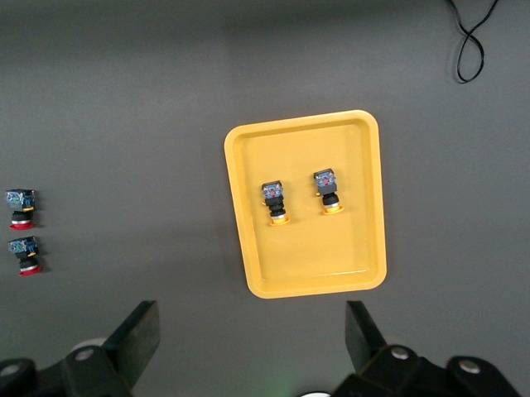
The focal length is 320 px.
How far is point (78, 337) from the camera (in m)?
0.72
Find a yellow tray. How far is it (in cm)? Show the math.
Location: (317, 254)
Edges: (298, 118), (322, 293)
Size in pixels = √((322 − 298)² + (293 − 118)²) = 177 px
Real size ≈ 33.2 cm
Depth = focal length × real size / size in pixels = 320 × 33.2 / 177 = 60.0 cm
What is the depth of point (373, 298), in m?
0.64
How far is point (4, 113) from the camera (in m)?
0.61
